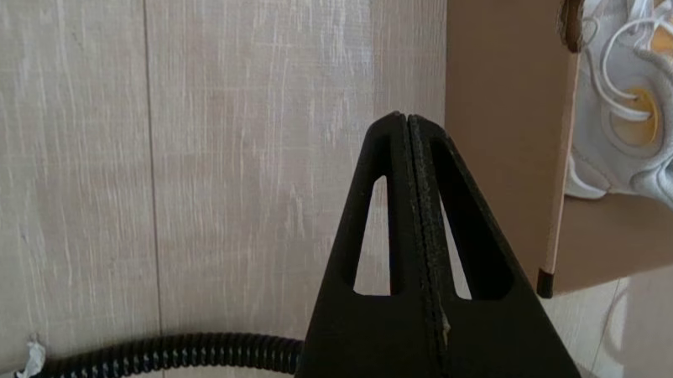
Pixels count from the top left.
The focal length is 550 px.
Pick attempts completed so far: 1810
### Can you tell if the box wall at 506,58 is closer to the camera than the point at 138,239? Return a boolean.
true

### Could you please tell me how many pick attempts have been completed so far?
So far, 1810 pick attempts have been completed.

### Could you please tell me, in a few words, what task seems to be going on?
Possibly handling items near a box

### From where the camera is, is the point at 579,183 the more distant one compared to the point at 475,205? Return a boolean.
true

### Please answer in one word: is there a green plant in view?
No

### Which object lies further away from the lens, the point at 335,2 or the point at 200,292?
the point at 200,292

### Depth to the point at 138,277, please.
353 mm

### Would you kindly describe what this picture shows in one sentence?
A black gripper is seen over a pale wood-look surface, with a black ribbed tube at the lower left and a brown box holding white items with cord-like strands and yellow-orange parts on the right.

